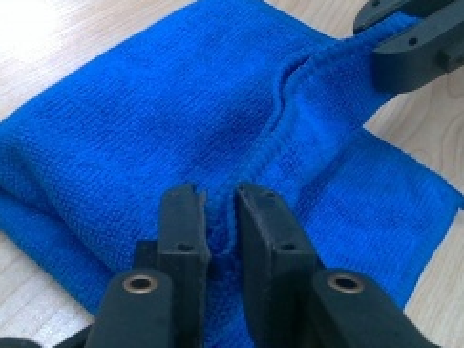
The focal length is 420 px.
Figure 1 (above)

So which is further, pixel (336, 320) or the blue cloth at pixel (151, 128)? I think the blue cloth at pixel (151, 128).
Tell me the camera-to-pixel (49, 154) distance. Maybe 12.9 centimetres.
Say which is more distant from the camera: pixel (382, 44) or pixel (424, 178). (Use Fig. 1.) I think pixel (424, 178).
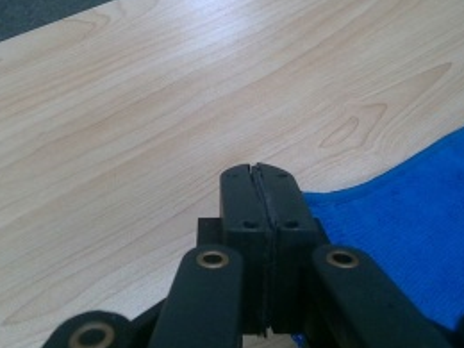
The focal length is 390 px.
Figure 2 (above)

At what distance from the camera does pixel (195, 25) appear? Close to 28.7 centimetres.
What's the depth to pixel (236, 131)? I'd say 24.3 centimetres.
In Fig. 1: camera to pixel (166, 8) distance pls Somewhere near 24.0 centimetres.
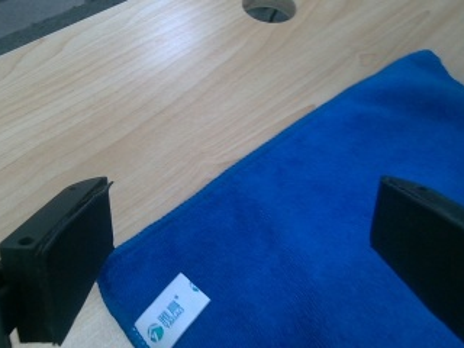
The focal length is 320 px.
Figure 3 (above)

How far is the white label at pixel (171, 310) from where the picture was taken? It's 15.3 centimetres away.
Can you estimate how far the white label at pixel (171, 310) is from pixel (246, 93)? Close to 15.4 centimetres.
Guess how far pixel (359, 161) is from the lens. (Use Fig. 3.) Estimated at 21.0 centimetres.
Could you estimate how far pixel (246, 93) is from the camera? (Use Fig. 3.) That's 23.2 centimetres.
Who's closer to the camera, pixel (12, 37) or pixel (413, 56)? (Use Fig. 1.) Pixel (413, 56) is nearer the lens.
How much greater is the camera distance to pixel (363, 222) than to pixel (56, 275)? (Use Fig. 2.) Just about 2.9 centimetres.
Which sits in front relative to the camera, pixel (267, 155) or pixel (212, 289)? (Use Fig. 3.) Pixel (212, 289) is closer.
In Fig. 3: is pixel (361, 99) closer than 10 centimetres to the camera no
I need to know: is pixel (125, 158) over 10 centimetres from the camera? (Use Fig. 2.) yes
